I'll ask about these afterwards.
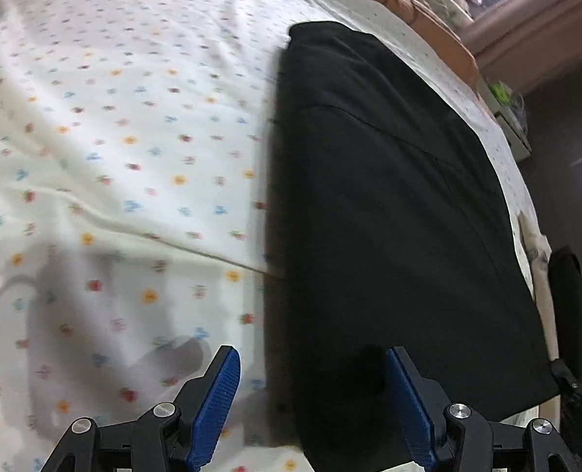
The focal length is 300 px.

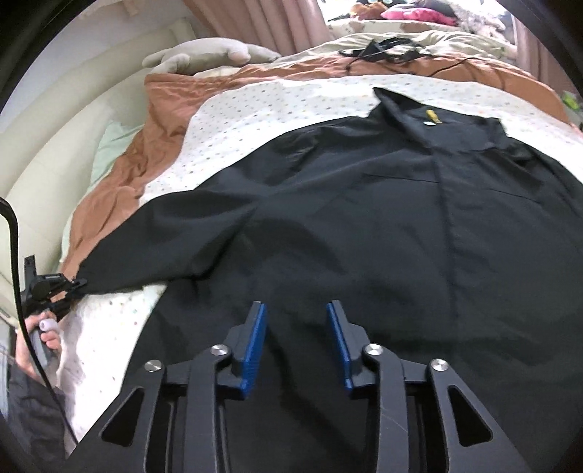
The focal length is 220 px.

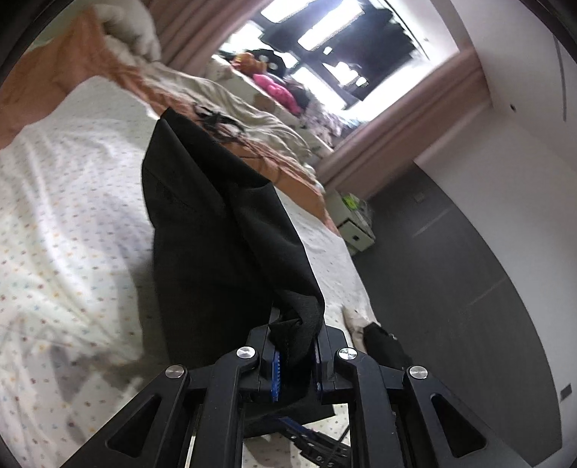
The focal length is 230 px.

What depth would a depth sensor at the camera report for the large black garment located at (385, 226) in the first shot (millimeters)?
154 mm.
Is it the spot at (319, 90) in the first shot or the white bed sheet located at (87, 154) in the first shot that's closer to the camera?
The white bed sheet located at (87, 154) in the first shot.
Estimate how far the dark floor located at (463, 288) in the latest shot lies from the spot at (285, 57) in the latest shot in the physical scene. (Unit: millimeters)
2571 mm.
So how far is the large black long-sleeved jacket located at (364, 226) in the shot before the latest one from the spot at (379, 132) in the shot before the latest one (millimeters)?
174 mm.
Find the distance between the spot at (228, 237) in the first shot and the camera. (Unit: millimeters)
172 mm.
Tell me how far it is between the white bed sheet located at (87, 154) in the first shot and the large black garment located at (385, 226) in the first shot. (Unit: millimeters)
168 mm.
